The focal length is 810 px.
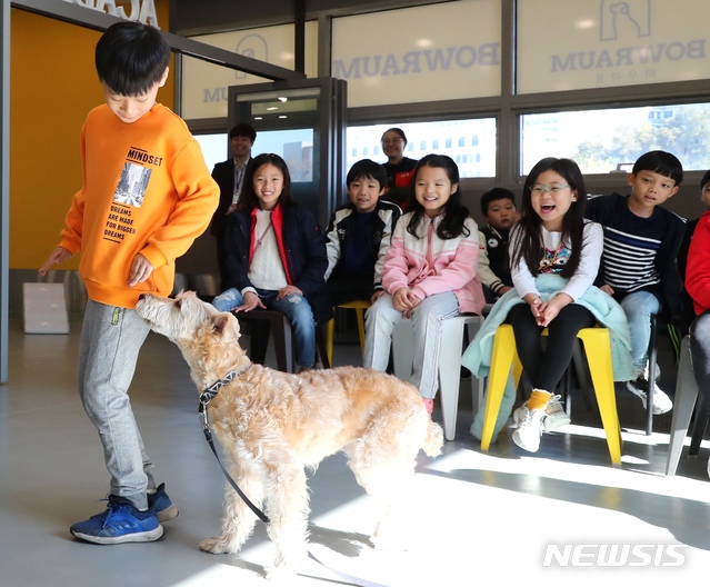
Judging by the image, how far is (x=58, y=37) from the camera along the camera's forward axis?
366 inches

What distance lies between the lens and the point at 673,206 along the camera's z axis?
6117 millimetres

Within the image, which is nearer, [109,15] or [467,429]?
[467,429]

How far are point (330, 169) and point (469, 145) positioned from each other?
4.06 feet

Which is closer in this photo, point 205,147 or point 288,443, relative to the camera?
point 288,443

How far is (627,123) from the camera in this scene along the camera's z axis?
20.9 feet

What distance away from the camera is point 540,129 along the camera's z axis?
674cm

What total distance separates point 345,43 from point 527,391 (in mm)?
4356

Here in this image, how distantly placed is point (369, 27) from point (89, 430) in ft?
16.4

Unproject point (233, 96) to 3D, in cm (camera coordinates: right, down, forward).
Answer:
(-114, -185, 766)

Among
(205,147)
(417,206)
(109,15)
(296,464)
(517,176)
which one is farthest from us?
(205,147)

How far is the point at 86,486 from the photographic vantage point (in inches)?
109

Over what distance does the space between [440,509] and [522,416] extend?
798 millimetres

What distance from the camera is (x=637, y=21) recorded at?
626cm

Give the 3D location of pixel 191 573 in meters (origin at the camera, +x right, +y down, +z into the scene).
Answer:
(-0.41, 0.70, 2.05)

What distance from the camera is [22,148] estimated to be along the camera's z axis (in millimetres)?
9672

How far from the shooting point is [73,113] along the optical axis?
9.27 metres

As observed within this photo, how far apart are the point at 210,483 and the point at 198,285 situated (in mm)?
5422

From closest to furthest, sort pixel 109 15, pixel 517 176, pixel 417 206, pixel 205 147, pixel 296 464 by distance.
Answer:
pixel 296 464, pixel 417 206, pixel 109 15, pixel 517 176, pixel 205 147

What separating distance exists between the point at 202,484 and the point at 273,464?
2.83 ft

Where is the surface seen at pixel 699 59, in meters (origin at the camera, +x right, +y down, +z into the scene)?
(2.55, -1.73, 6.04)

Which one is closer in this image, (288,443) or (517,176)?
(288,443)

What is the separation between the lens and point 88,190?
2.29 m
